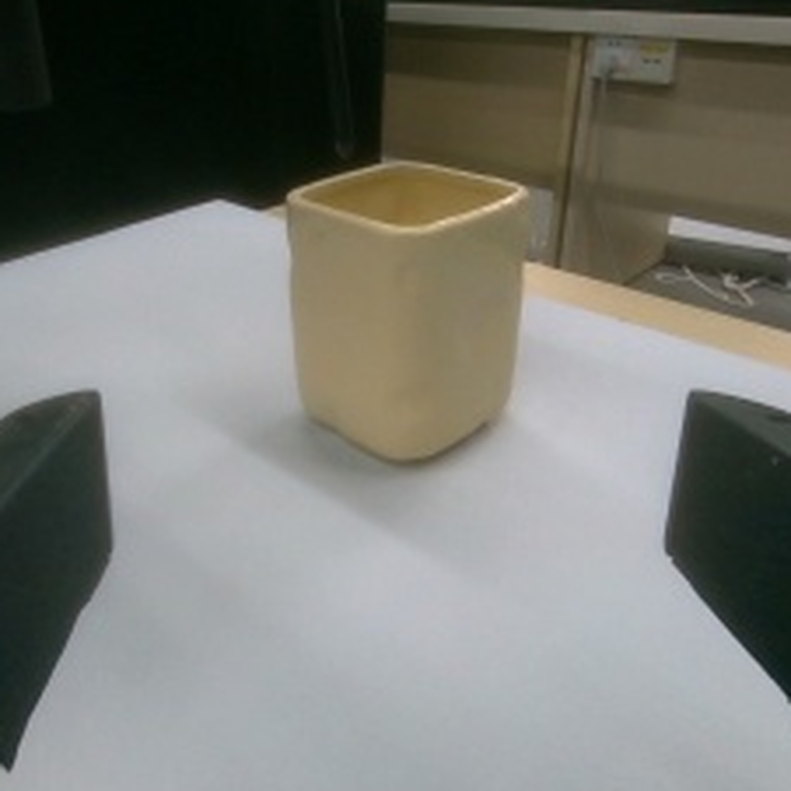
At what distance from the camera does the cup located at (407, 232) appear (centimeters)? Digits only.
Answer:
27.9
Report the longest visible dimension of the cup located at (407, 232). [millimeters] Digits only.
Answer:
139
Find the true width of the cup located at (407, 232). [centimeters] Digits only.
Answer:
9.9
